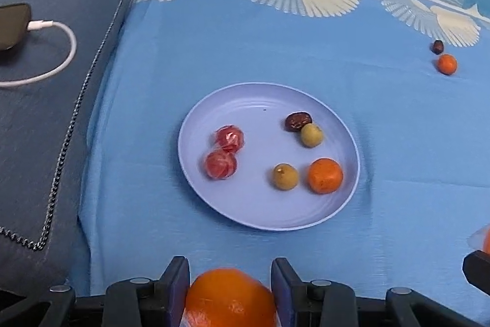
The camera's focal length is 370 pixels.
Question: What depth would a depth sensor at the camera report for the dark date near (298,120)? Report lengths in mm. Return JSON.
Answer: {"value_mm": 415}

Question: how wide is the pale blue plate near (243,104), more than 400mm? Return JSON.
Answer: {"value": false}

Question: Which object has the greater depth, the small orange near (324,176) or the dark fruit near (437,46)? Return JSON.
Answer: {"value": "dark fruit"}

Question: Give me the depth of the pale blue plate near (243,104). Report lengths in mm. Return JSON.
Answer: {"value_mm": 433}

